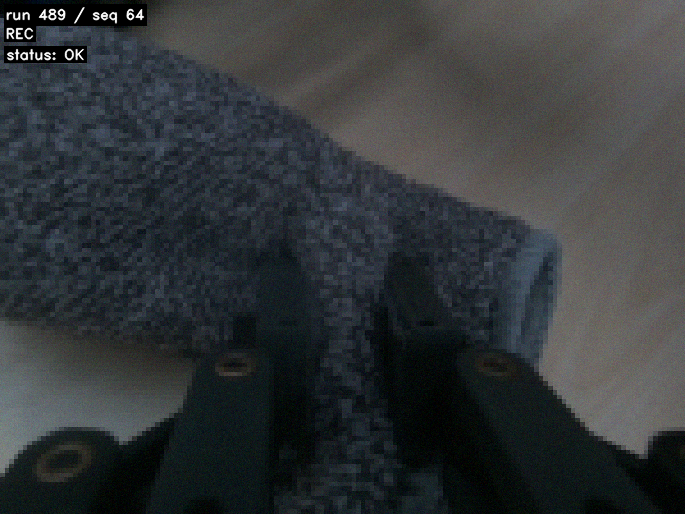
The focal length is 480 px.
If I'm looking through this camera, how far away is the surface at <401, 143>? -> Roughly 16.7 cm.
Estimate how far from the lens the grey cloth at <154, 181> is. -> Roughly 8.3 cm.
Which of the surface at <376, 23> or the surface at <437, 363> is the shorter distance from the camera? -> The surface at <437, 363>.
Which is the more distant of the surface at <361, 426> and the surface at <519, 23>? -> The surface at <519, 23>.
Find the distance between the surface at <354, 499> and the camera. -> Roughly 7.3 cm.
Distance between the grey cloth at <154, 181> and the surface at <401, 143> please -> Roughly 10.2 cm.
